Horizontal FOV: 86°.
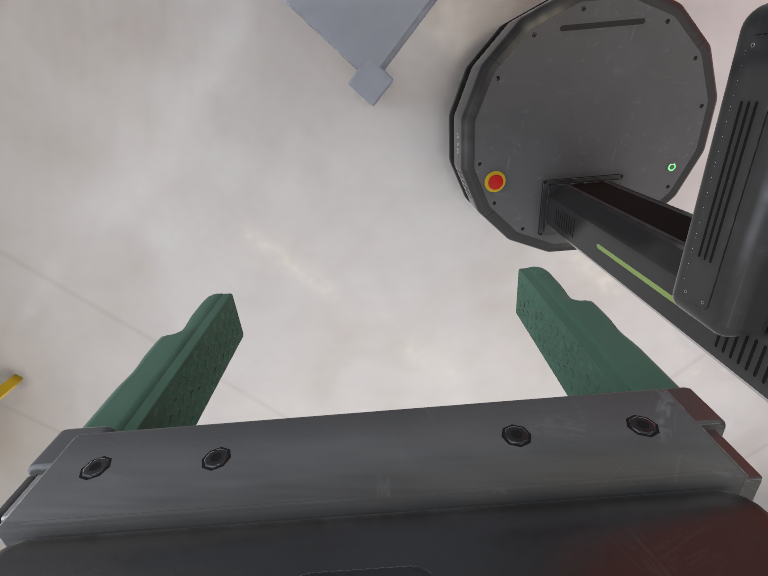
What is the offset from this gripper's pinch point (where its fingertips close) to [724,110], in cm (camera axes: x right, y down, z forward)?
(32.3, -17.3, 22.3)

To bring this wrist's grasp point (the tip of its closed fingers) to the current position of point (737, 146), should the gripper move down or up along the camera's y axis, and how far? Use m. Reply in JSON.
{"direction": "up", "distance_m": 0.135}

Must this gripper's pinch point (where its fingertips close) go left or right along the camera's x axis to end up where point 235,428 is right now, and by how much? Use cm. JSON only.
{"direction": "left", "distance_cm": 2.4}

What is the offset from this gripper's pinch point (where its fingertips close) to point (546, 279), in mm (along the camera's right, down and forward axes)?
(61, -9, -18)

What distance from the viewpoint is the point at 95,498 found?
2.53 inches

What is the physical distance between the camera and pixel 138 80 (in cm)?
105.7

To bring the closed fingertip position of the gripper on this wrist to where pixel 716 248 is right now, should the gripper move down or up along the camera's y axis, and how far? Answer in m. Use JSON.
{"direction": "up", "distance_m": 0.045}

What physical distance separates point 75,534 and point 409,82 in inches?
45.95

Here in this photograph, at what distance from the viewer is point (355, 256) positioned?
1.282 meters

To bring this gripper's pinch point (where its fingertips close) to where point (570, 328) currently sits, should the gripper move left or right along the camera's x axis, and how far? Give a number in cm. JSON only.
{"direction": "right", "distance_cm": 5.7}

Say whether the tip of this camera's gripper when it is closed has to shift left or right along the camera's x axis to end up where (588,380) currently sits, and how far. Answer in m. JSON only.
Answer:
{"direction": "right", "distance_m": 0.056}

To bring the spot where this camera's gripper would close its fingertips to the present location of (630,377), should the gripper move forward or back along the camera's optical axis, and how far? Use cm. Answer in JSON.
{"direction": "back", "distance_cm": 6.8}

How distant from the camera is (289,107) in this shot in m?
1.092

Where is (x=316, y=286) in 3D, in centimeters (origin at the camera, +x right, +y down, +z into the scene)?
(-21.8, -0.5, 132.4)

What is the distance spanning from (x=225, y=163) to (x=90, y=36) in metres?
0.414

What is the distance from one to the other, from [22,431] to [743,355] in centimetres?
214.9

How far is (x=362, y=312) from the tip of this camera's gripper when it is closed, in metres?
1.210

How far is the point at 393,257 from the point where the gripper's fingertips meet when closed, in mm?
1127

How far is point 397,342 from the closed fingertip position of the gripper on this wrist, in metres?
1.275

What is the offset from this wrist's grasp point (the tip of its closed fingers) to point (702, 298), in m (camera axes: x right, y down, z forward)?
(0.337, 0.005, 0.267)
